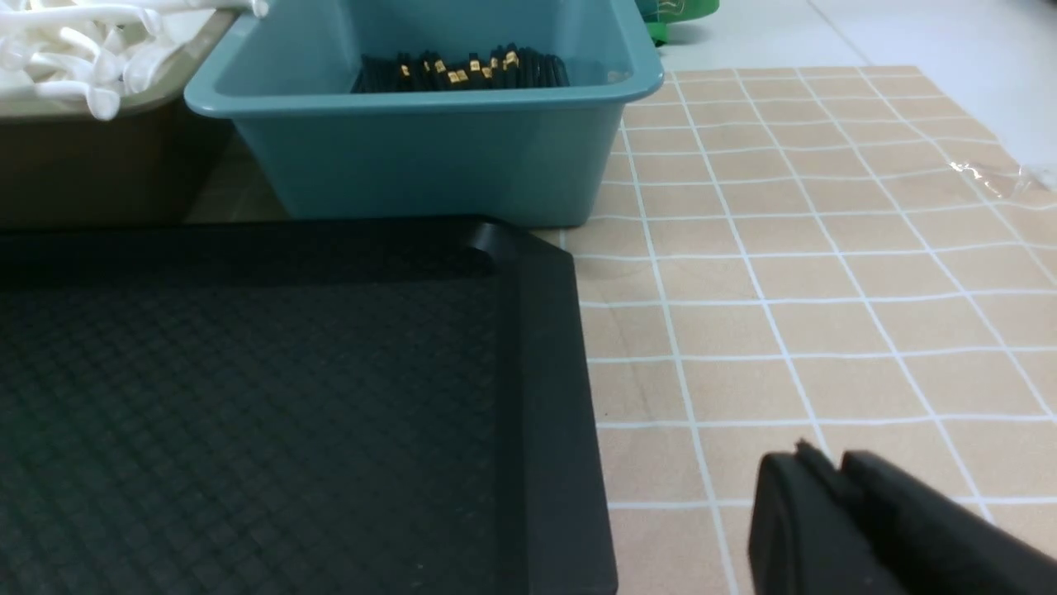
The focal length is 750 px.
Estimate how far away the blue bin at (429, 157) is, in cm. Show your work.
Actual size ≈ 19.2 cm
Edge pixels: (201, 114), (621, 114)
Size in the image = 621 - 201 = 420 px
Depth = focal length · actual size / size in the image = 750 · 19.2 / 420 = 34.3 cm
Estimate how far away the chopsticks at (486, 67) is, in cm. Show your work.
Actual size ≈ 16.0 cm
Edge pixels: (358, 73), (565, 64)
Size in the image = √((565 - 358)² + (73 - 64)²) = 207 px
Depth = focal length · actual size / size in the image = 750 · 16.0 / 207 = 58.0 cm
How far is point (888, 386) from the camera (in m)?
0.319
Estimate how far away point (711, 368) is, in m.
0.329
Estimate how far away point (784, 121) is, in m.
0.518
